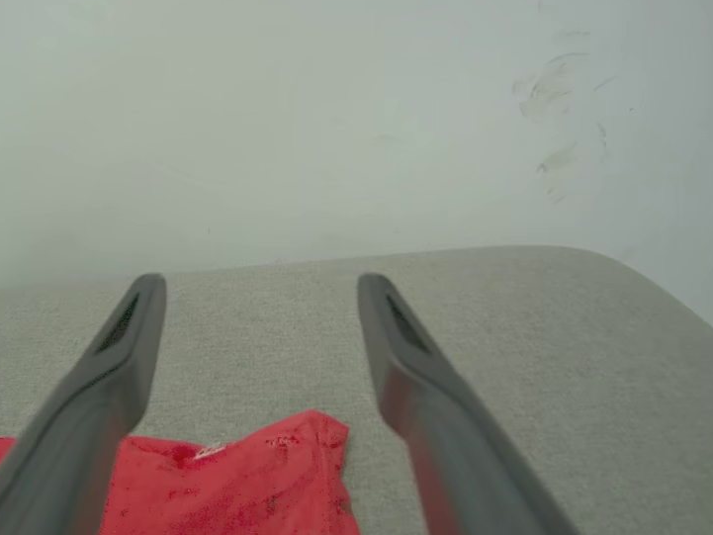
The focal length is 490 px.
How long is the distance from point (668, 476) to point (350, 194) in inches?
17.52

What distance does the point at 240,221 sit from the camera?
633 millimetres

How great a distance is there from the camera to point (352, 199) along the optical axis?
64.1 centimetres

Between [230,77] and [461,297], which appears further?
[230,77]

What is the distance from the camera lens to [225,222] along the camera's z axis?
0.630 meters

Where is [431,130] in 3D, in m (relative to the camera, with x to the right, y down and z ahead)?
(0.088, -0.166, 0.613)

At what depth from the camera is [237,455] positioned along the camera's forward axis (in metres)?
0.249

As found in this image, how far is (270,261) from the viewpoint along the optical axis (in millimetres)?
670

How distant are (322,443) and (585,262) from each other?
0.352m

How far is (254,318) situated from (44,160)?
399 millimetres

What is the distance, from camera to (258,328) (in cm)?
37.5

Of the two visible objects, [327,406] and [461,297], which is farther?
[461,297]

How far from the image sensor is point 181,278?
1.510 feet

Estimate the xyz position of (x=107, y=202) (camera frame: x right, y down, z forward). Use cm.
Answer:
(-32.8, -8.8, 59.4)

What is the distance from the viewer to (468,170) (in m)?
0.644

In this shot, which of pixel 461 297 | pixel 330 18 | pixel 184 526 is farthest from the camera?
pixel 330 18

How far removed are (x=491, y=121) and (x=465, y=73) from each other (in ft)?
0.221
